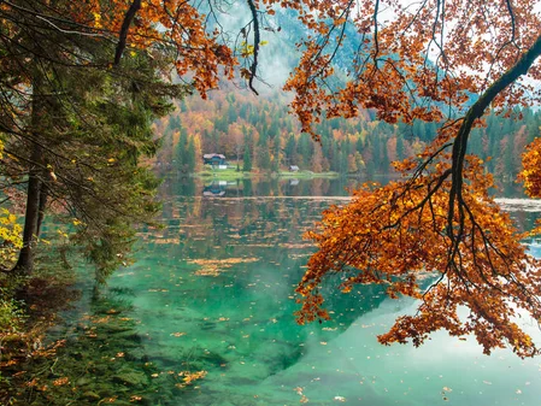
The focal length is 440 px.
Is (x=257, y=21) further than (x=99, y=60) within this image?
No

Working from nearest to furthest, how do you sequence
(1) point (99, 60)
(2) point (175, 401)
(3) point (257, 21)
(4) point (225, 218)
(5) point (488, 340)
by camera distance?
(3) point (257, 21)
(1) point (99, 60)
(5) point (488, 340)
(2) point (175, 401)
(4) point (225, 218)

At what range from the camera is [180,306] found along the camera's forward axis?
45.5 ft

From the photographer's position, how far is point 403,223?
6.99 meters

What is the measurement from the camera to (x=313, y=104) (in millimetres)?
5709

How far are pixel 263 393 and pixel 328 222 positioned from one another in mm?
3879

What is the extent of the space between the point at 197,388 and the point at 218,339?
271cm

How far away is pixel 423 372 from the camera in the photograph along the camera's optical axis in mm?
9897

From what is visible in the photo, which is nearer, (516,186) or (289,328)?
(289,328)

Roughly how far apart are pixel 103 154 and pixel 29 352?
418 centimetres

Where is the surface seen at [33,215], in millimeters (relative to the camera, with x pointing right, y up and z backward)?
(-5994, -306, -11477)

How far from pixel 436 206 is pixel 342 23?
3.74 metres

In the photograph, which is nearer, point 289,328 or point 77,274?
point 289,328

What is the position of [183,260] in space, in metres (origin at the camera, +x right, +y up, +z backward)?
(-3.94, -2.64, -20.34)

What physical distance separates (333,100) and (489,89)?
80.3 inches

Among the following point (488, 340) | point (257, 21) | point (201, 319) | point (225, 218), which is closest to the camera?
point (257, 21)

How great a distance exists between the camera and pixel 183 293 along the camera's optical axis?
1530cm

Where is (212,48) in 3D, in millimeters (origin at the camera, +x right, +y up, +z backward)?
(-558, 1495, -4308)

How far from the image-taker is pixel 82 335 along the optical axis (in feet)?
34.7

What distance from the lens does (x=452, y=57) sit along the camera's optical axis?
23.3 ft

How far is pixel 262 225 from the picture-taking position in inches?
1230

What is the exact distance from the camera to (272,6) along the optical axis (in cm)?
492

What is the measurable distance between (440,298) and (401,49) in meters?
4.19
